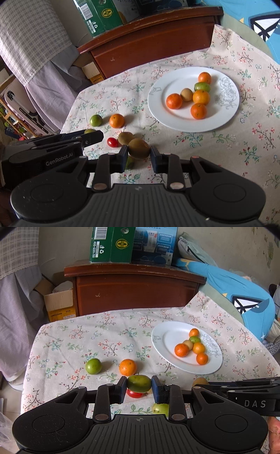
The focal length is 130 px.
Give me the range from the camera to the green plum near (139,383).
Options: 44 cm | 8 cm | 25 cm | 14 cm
14 cm
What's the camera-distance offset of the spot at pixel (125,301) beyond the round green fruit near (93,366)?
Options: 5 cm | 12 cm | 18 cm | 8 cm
18 cm
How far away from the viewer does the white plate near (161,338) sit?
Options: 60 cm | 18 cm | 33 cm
33 cm
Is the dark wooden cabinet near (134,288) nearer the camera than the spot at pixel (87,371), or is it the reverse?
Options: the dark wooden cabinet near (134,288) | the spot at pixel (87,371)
the spot at pixel (87,371)
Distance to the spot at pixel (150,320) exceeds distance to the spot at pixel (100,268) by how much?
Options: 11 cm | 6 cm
11 cm
